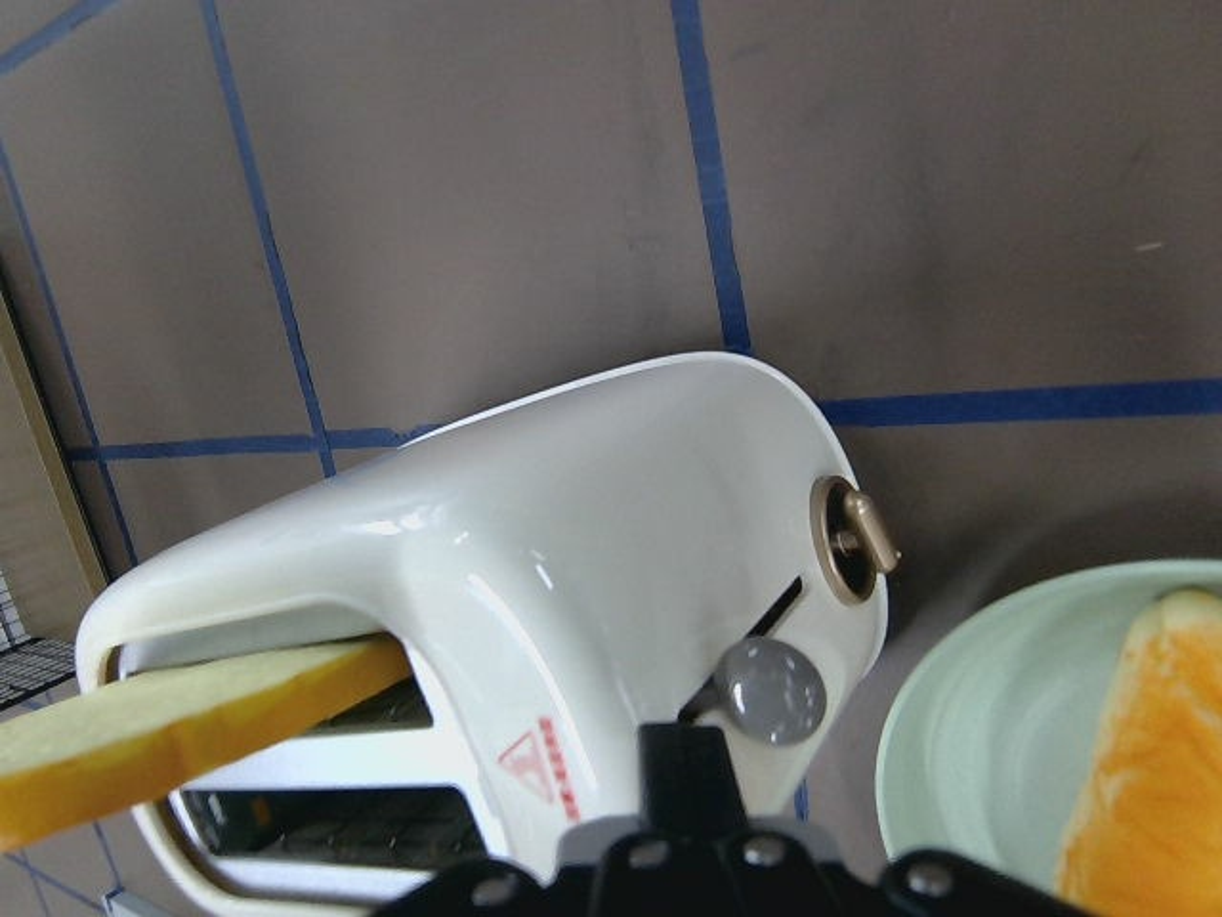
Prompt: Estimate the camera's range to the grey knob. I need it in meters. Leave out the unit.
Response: 0.181

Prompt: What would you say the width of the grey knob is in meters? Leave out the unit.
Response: 0.024

